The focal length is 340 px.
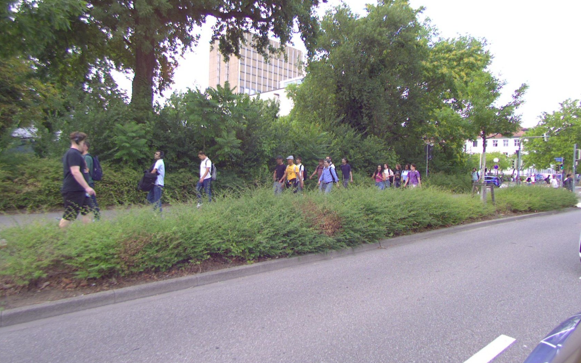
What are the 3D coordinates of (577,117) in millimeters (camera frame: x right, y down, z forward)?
(36776, -7867, 44921)

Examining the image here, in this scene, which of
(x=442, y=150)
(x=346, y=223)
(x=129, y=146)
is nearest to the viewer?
(x=346, y=223)

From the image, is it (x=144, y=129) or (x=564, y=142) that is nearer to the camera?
(x=144, y=129)

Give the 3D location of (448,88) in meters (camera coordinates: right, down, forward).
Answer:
(8.97, -5.09, 19.62)

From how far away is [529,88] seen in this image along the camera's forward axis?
39.1 feet

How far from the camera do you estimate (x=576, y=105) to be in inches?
1924

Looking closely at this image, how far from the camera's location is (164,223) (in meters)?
4.79

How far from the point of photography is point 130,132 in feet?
31.7

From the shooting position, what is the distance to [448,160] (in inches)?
968

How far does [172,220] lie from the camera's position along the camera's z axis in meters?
4.74

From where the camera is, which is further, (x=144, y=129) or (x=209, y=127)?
(x=209, y=127)

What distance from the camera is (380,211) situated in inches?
297

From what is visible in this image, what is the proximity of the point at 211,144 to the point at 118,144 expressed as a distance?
11.2ft

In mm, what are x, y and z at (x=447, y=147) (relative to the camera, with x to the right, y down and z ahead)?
(12083, -2551, 26606)

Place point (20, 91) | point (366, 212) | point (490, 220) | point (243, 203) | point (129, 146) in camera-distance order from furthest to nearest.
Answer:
point (20, 91)
point (490, 220)
point (129, 146)
point (366, 212)
point (243, 203)

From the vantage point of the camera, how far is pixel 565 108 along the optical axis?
1972 inches

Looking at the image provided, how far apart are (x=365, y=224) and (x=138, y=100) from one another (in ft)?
31.3

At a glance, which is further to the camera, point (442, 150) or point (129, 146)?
point (442, 150)

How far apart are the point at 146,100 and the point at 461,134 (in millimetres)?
21617

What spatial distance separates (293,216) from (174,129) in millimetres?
6810

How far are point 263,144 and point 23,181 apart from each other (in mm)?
7470

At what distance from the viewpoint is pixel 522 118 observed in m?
11.6

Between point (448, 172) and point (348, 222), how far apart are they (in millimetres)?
19946
